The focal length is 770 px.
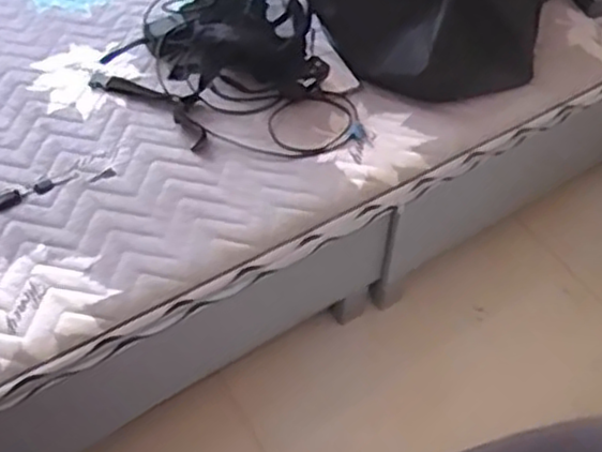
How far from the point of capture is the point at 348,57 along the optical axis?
148.7cm

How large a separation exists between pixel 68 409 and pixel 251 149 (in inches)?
20.48

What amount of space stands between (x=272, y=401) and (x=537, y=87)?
824 millimetres

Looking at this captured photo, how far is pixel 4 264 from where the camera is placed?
1.19 m

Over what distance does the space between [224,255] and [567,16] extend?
94.1cm

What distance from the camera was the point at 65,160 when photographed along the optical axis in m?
1.33

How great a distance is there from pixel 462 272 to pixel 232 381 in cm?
58.7

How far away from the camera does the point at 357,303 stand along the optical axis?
166.2cm

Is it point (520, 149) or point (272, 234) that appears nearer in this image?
point (272, 234)

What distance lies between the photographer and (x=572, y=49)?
1.55 m

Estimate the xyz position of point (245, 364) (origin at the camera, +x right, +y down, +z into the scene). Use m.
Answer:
(-0.110, 0.284, 1.579)

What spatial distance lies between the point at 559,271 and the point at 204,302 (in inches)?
37.50

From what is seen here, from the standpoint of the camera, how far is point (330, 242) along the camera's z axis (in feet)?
4.25

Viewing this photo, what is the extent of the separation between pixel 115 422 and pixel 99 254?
0.28 meters

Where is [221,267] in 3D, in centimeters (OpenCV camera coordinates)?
(-12.4, 6.5, 122.1)

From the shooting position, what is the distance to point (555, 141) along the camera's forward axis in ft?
4.97

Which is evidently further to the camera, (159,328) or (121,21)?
(121,21)

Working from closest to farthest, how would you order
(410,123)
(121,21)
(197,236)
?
(197,236) → (410,123) → (121,21)

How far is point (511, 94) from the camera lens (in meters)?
1.46

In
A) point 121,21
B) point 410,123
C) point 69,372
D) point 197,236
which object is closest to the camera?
point 69,372

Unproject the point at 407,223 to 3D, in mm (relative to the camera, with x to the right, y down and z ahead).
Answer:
(196, -5, 1393)

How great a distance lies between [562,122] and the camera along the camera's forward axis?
1481 mm
